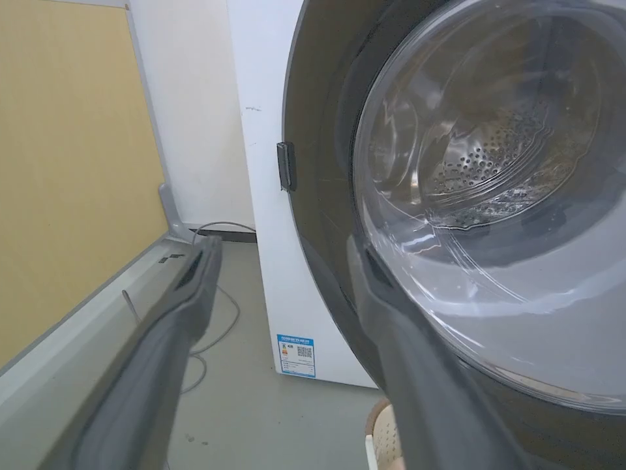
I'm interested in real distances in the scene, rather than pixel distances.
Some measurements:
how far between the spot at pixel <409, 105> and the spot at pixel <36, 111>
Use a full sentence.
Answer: The Euclidean distance from the spot at pixel <409, 105> to the spot at pixel <36, 111> measures 74.5 centimeters.
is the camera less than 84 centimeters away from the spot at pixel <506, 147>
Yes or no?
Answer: yes
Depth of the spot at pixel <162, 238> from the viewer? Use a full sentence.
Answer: From where the picture was taken, the spot at pixel <162, 238> is about 107.8 centimeters away.
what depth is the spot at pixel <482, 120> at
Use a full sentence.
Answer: From the lens, the spot at pixel <482, 120> is about 39.3 centimeters away.
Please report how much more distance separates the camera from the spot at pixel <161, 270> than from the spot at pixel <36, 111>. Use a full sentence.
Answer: Depth-wise, the spot at pixel <161, 270> exceeds the spot at pixel <36, 111> by 44.1 centimeters.
